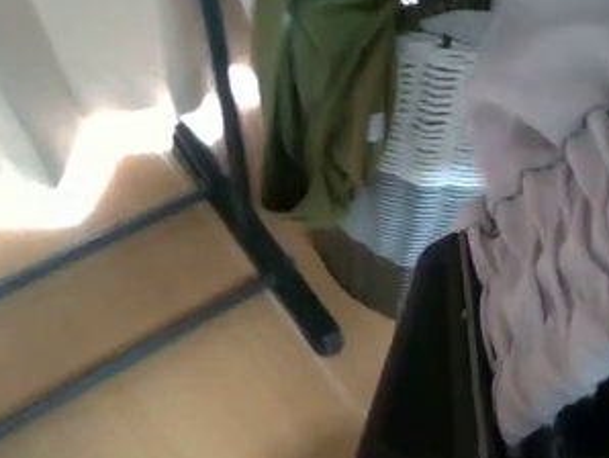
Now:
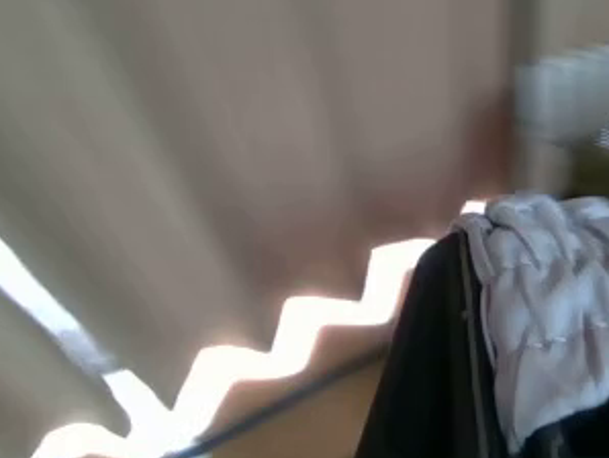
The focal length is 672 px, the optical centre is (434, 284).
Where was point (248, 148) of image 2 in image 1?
out of view
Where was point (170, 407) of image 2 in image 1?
out of view
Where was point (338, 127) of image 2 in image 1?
out of view
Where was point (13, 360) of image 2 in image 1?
out of view
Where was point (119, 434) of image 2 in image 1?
out of view
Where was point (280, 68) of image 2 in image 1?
out of view
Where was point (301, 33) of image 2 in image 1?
out of view
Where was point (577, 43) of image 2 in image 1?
out of view
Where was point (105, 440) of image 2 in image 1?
out of view
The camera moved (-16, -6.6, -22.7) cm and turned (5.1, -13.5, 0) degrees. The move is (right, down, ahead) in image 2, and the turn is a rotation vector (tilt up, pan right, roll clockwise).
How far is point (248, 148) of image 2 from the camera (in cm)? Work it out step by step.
In image 1: out of view, so can't triangulate
Estimated depth: about 84.3 cm
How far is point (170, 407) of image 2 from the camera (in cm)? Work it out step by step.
In image 1: out of view, so can't triangulate
Estimated depth: about 108.2 cm
